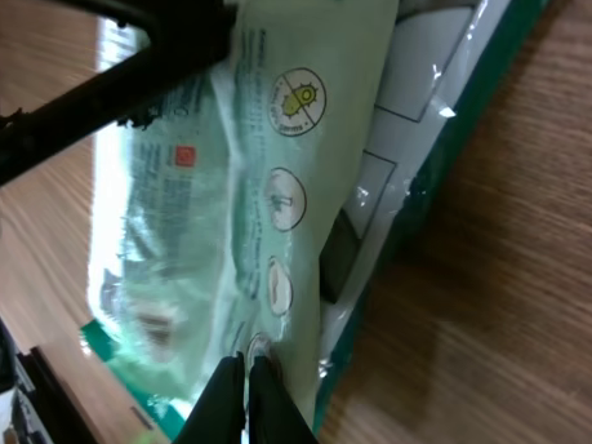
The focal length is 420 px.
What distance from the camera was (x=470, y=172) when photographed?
93 mm

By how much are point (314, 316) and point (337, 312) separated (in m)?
0.014

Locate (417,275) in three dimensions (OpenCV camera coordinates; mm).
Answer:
(29, 13, 106)

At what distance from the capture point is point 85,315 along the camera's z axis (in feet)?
0.878

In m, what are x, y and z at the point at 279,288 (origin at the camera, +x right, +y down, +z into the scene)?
(-0.004, 0.015, 0.097)

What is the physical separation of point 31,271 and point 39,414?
12.1 centimetres

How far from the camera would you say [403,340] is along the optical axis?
11.2cm

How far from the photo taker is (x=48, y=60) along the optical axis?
21.4cm

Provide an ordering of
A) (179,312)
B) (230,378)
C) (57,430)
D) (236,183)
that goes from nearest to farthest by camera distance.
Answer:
(230,378) → (236,183) → (179,312) → (57,430)

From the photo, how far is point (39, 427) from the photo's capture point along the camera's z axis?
32.9 centimetres

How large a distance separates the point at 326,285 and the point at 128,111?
63mm

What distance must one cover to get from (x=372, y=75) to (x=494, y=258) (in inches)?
1.82

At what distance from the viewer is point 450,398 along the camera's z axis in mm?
108

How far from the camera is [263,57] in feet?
0.305

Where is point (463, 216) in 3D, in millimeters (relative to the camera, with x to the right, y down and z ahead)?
(36, -1, 95)

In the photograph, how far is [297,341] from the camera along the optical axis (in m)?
0.095

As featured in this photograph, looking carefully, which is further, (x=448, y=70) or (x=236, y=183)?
(x=236, y=183)

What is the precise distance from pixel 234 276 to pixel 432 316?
0.175ft

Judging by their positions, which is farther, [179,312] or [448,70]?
[179,312]

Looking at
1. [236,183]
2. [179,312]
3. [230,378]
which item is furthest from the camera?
[179,312]

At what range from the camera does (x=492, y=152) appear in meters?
0.089

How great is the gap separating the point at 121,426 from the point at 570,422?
0.882 ft

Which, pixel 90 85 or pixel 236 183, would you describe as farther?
pixel 236 183
